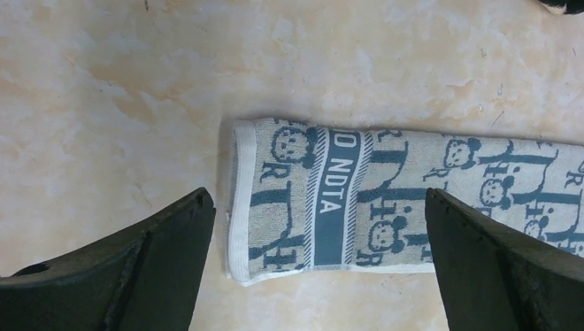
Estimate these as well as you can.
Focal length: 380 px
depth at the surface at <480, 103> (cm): 32.0
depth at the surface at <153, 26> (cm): 24.7
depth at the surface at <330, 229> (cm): 30.1
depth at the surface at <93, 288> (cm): 7.3
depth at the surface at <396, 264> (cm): 32.4
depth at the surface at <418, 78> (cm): 30.0
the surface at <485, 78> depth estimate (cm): 31.6
